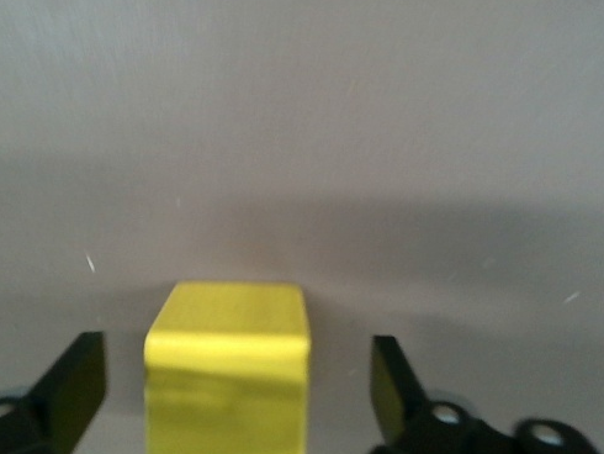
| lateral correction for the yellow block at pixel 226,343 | left by 3 mm |
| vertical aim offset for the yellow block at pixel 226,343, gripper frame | up by 13 mm |
